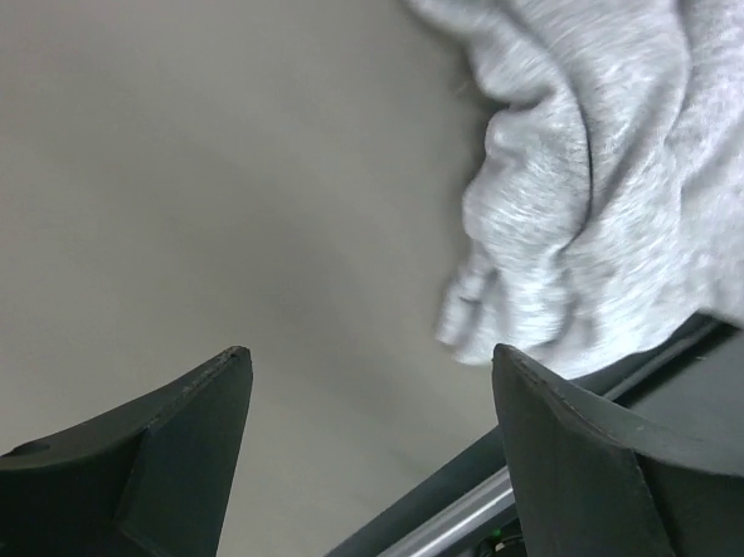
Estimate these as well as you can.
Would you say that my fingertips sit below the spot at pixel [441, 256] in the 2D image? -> yes
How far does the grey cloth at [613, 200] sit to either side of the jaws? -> 97 mm to the right
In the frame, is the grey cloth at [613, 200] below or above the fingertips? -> above
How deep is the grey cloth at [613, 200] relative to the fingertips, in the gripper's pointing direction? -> 74 mm
